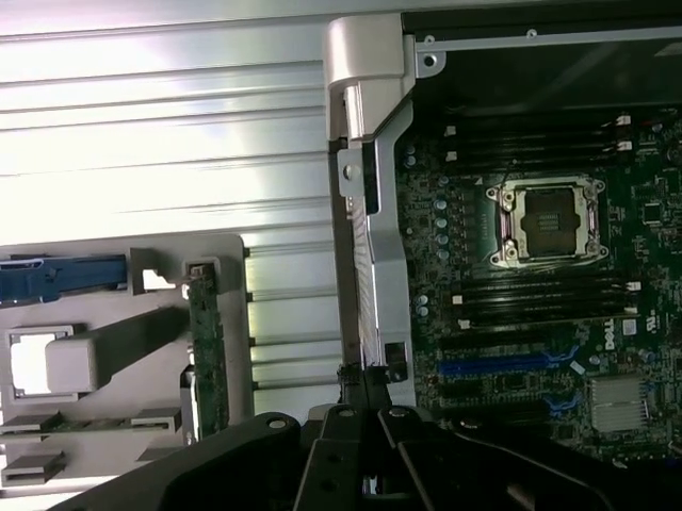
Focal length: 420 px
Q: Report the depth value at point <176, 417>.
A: 13.7 inches
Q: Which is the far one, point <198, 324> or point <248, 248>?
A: point <248, 248>
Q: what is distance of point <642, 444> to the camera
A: 14.2 inches
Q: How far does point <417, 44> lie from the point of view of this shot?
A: 7.9 inches
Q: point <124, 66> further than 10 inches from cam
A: yes
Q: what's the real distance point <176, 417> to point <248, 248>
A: 6.1 inches
